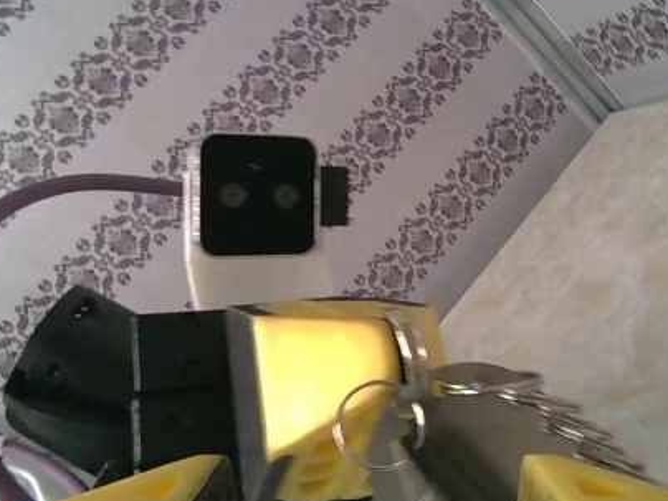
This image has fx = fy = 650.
point column 622, row 339 rearward offset from point column 286, row 491 = 337 mm
point column 644, row 200 depth from viewpoint = 612 mm
front-most of point column 240, row 323, point column 538, row 126 = point column 240, row 323
